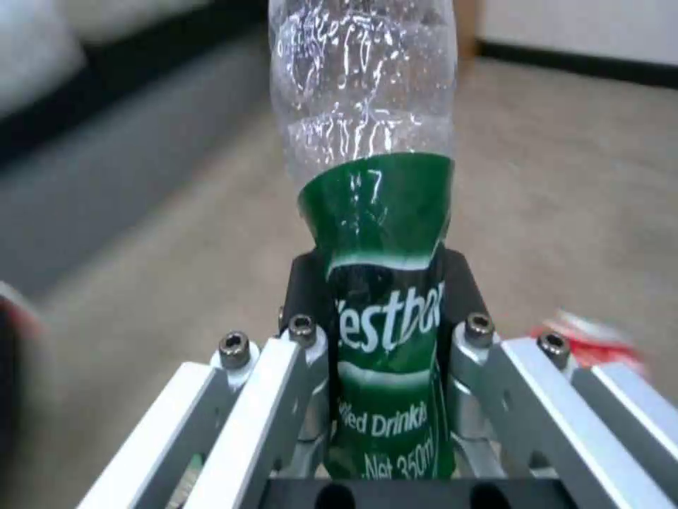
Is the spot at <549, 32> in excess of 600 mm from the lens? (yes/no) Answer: Yes
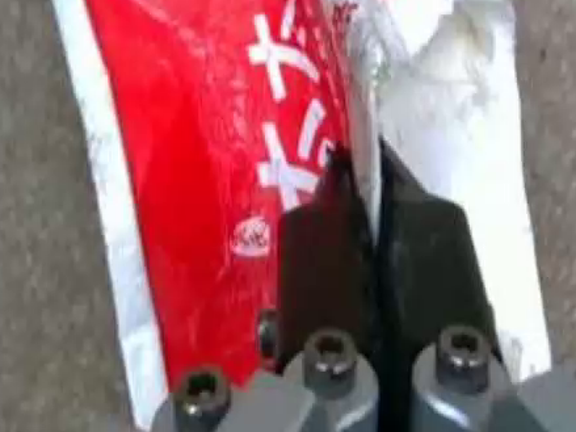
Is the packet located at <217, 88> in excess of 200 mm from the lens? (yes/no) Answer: No
